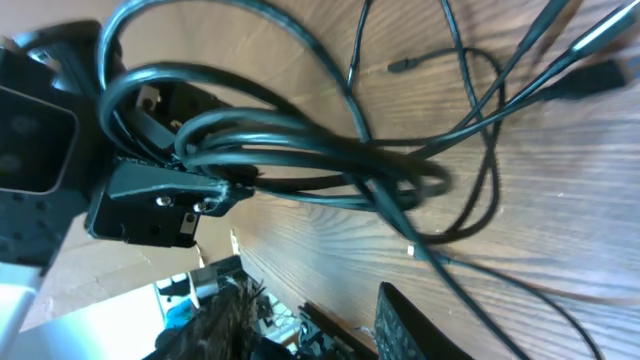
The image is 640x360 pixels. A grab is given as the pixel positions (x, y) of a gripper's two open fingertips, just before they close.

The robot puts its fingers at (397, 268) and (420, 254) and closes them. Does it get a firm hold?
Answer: No

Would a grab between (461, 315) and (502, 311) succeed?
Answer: Yes

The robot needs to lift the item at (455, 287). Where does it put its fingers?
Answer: [[447, 289], [470, 280]]

